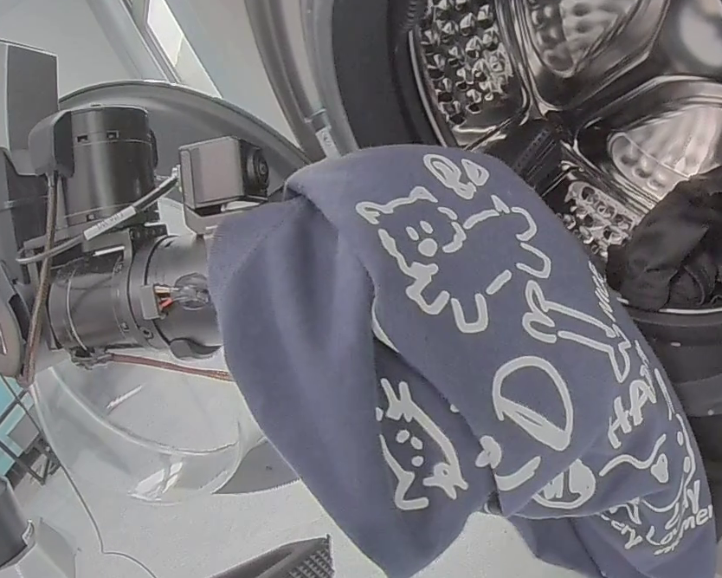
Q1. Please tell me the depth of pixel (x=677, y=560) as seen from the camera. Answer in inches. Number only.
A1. 6.4

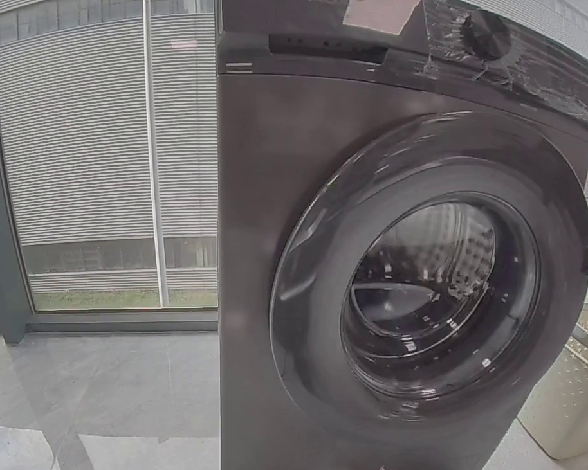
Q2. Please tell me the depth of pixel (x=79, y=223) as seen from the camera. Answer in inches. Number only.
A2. 39.3

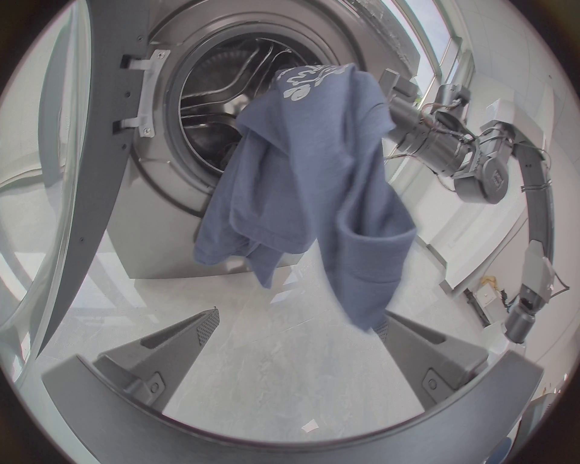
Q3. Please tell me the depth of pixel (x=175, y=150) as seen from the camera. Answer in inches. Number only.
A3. 7.8

